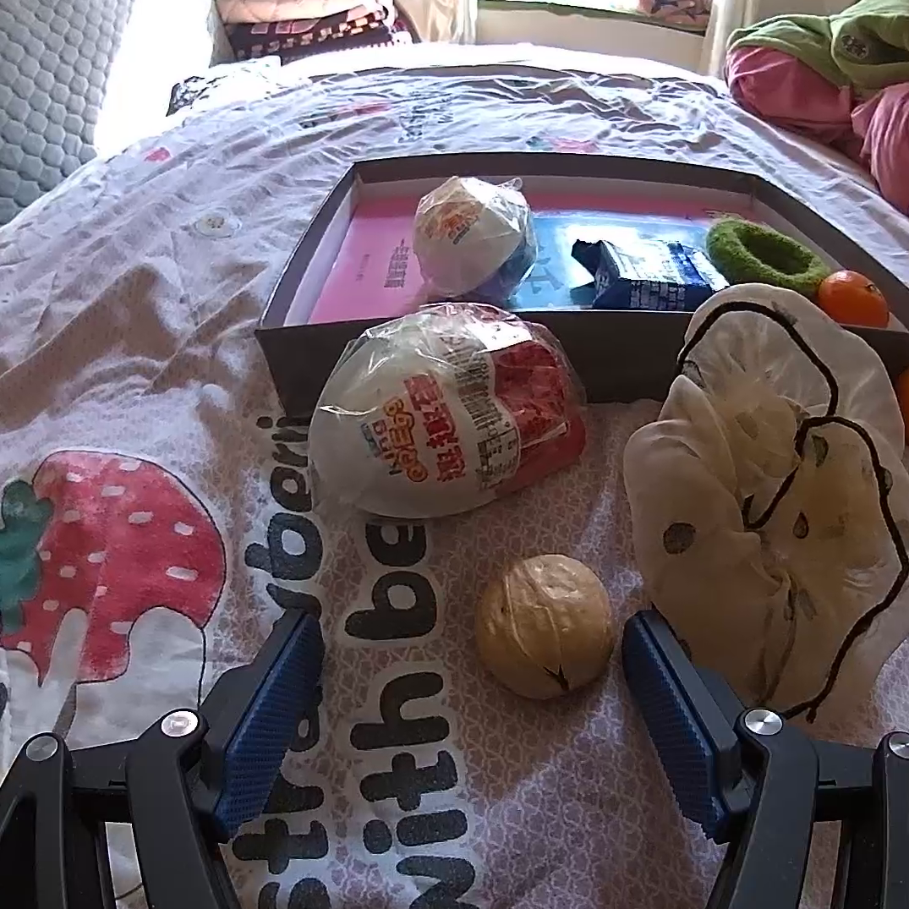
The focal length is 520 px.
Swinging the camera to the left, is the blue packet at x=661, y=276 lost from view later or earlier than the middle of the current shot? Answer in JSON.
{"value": "earlier"}
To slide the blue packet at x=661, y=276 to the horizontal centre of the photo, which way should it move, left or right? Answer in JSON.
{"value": "left"}
